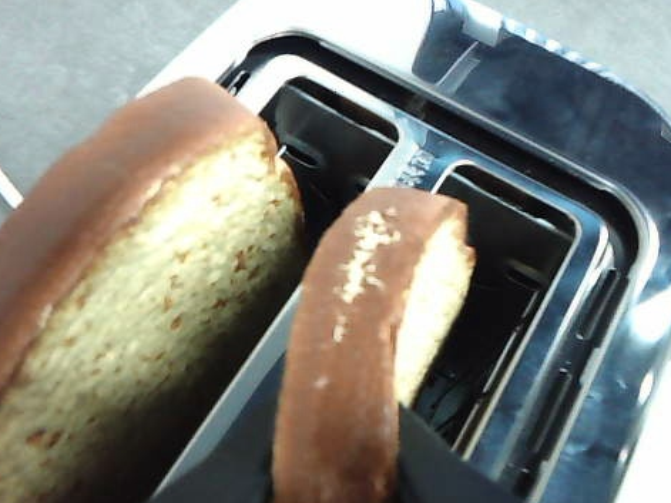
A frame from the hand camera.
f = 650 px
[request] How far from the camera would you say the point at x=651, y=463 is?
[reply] Roughly 0.313 metres from the viewpoint.
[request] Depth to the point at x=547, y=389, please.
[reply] Its depth is about 0.145 metres.
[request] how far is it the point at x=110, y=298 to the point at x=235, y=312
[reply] Somewhere around 0.057 metres.
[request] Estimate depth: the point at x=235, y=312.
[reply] It's roughly 0.171 metres from the lens.
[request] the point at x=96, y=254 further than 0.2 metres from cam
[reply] no
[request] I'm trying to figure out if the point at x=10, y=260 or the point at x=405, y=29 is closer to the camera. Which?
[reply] Should be the point at x=10, y=260.
